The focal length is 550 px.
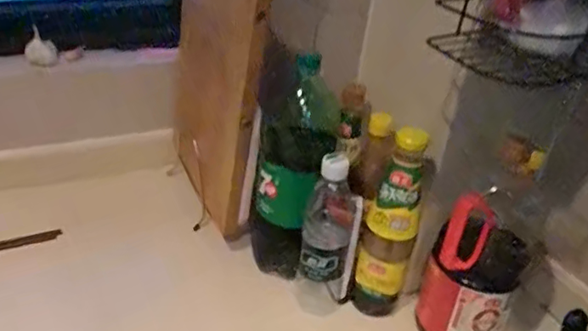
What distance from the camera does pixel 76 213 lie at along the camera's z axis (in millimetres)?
969

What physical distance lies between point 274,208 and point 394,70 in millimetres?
274

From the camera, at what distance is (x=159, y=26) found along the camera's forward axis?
3.393ft

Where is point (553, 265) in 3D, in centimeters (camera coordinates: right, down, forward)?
(35.8, 13.7, 75.7)

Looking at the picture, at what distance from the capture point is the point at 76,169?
0.913 m

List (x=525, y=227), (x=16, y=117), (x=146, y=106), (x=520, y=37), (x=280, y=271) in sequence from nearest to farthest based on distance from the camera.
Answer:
(x=520, y=37), (x=525, y=227), (x=280, y=271), (x=16, y=117), (x=146, y=106)

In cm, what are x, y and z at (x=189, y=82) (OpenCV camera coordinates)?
(-18.7, -14.8, 98.8)

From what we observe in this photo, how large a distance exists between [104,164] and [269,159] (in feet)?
1.167

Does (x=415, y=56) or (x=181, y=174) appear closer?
(x=415, y=56)

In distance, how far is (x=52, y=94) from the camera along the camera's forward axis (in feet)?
2.925

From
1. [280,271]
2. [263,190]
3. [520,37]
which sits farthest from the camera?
[280,271]

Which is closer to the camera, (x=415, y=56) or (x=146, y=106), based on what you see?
(x=415, y=56)

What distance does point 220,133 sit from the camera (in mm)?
908

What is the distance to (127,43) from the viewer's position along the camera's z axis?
1.047 m

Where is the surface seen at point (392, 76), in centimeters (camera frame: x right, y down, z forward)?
(14.5, -13.1, 80.6)

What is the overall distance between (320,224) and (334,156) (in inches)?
5.26

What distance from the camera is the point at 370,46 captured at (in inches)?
30.53

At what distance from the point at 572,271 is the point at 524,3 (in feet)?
1.380

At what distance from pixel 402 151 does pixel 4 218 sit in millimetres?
687

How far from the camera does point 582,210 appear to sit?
73.0cm

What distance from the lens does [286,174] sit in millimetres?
687

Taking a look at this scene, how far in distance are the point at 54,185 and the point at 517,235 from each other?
0.721 m

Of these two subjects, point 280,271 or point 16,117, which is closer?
point 280,271
